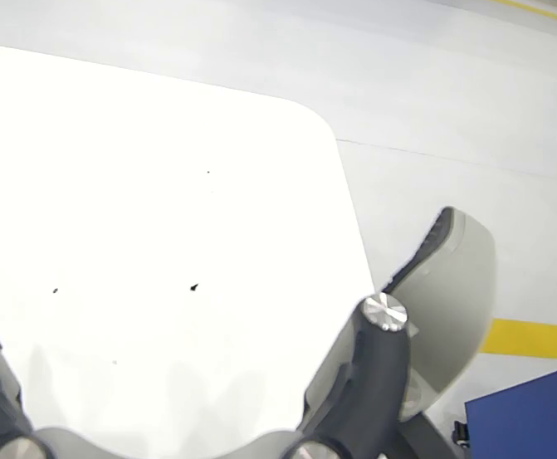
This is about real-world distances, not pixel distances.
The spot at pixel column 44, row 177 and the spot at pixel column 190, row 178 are 11.9 centimeters apart.
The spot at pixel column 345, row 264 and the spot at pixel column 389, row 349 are 24.6 centimeters apart.
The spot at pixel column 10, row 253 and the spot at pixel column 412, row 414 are 25.3 centimeters apart.
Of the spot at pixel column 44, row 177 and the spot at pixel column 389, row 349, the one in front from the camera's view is the spot at pixel column 389, row 349.
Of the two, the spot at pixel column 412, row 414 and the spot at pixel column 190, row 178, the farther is the spot at pixel column 190, row 178.
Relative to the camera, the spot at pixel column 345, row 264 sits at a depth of 33.2 centimeters.
